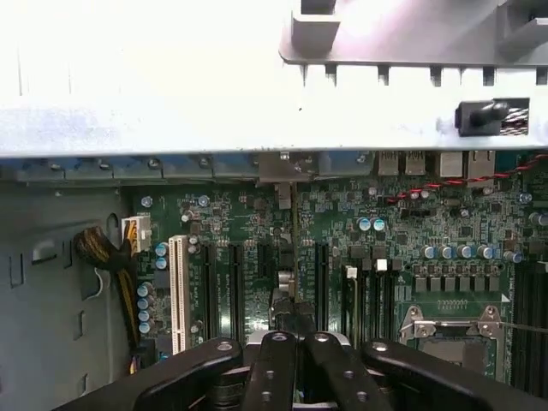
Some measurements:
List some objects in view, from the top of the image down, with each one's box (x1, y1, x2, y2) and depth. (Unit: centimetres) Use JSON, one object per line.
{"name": "red twisted wire", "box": [386, 153, 548, 205], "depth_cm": 22.8}
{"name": "green circuit board", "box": [131, 176, 527, 382], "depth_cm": 23.5}
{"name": "black cable bundle", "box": [74, 222, 140, 351], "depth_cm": 17.7}

